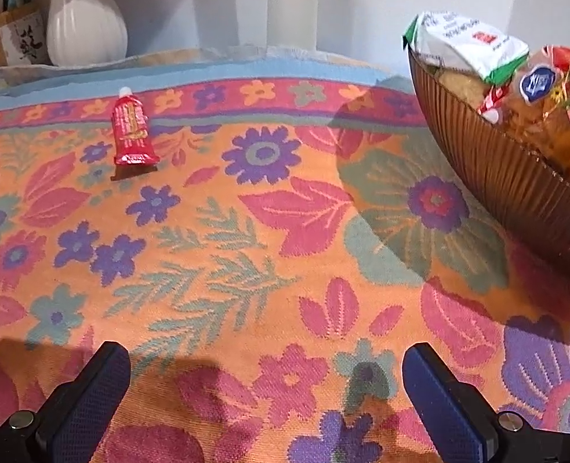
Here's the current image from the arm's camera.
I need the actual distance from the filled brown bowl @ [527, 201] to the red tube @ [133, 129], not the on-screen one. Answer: Roughly 24.8 centimetres
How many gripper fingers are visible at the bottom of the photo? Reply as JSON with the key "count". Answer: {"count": 2}
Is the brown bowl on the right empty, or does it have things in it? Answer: It has things in it, including packaged items.
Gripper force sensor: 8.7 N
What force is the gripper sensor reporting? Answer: 8.7 N
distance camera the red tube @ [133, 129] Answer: Roughly 23.8 centimetres
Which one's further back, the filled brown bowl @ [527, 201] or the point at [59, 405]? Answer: The filled brown bowl @ [527, 201]
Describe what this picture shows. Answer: Two dark gripper fingers reach over a colourful floral tablecloth, with a small red tube lying toward the back left and a brown ribbed bowl of packets on the right.
